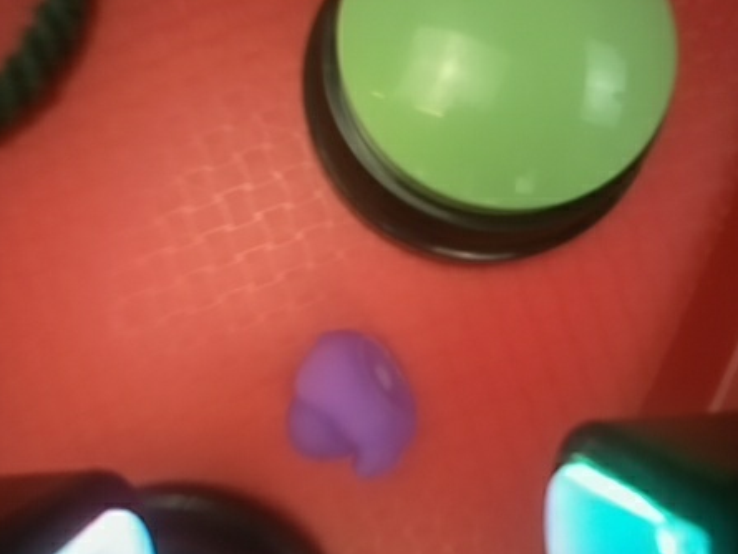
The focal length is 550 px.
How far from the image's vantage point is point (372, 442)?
0.113 meters

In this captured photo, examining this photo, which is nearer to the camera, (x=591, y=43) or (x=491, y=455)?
(x=591, y=43)

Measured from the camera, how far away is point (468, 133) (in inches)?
4.38

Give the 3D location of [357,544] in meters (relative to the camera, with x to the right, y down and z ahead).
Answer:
(-0.003, 0.072, 0.141)

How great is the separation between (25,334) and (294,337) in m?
0.074

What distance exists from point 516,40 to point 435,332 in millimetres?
71

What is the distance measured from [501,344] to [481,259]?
2.5cm

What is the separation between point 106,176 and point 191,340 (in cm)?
5.0

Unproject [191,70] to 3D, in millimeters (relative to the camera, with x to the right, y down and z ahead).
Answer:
(-47, -55, 147)

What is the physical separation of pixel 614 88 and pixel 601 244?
0.047 m

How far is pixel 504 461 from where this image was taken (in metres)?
0.143

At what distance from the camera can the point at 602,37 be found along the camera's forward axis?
0.112 meters

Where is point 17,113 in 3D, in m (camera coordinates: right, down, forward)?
(-0.094, -0.044, 0.142)

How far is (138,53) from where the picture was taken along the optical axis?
0.147 metres

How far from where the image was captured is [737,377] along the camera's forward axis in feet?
0.427

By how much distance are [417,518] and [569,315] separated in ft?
0.222

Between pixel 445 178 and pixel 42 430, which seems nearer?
pixel 445 178

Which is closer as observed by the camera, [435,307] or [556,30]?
[556,30]

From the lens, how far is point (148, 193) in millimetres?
145

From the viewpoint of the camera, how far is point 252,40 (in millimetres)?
148

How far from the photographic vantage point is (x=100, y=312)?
0.143 metres
